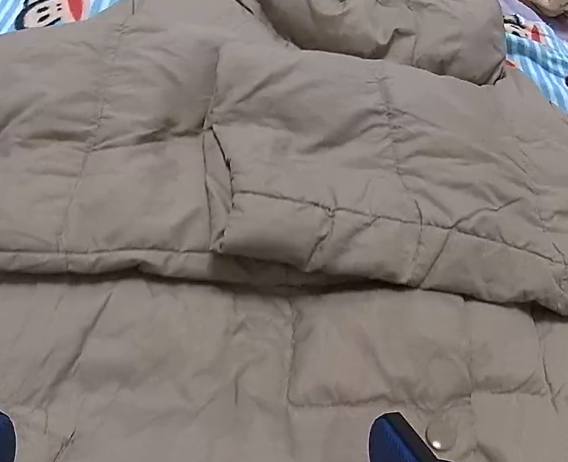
Compute the depth of the spot at [266, 374] in camera coordinates. Give it in centimetres. Leave out the unit.
Answer:
16.6
Not the pixel distance, the real one: how far is the spot at [392, 339] from the spot at [467, 211], in centimetres? Leave out the unit.
Answer:
7.9
How far is the spot at [506, 341] to the spot at [234, 374], in centimetres? Leave out the unit.
Answer:
14.0
Estimate how far the spot at [266, 374] lies from the spot at [152, 288] in the physical scene. Give it in centimetres. Leave out the unit.
Answer:
6.2
Please report the distance between the lens and the spot at [234, 374]. Give it in centimetres. Leave out the unit.
Answer:
16.4
What's the distance to the spot at [152, 288] from the camera position, in centimetres? Leave out the unit.
Answer:
17.6
